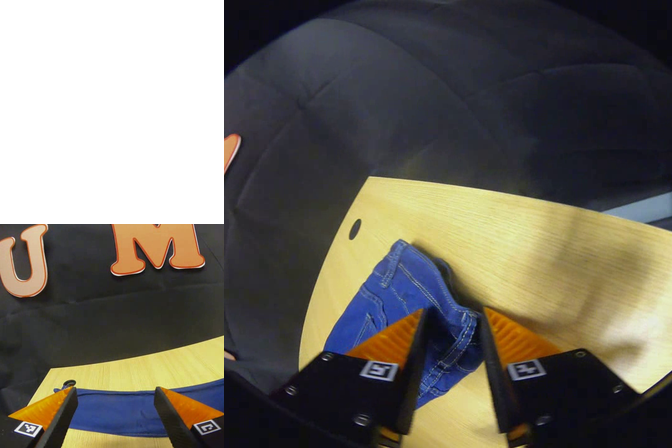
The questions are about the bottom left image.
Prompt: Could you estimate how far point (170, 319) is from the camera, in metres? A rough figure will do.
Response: 0.59

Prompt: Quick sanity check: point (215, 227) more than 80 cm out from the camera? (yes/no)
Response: no

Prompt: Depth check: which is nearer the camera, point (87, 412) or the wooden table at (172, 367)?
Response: point (87, 412)

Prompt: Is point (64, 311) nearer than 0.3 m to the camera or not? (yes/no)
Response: no

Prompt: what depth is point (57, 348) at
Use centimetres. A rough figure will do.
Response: 69

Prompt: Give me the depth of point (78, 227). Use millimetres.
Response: 409

